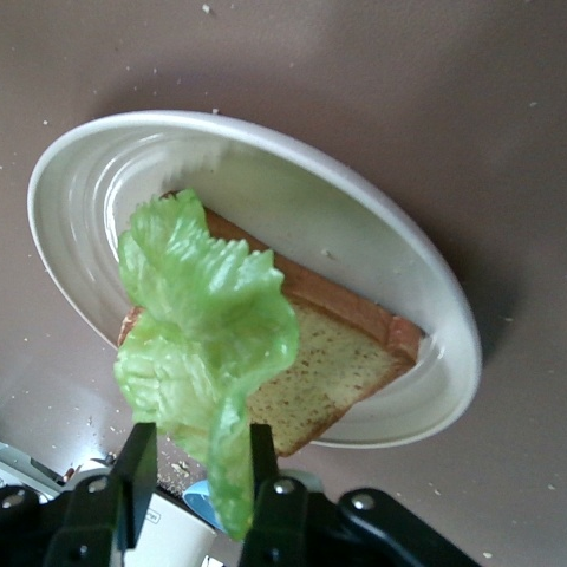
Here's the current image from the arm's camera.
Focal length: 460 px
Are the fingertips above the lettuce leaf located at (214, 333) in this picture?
no
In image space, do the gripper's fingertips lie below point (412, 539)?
no
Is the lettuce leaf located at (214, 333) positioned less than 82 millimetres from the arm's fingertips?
yes
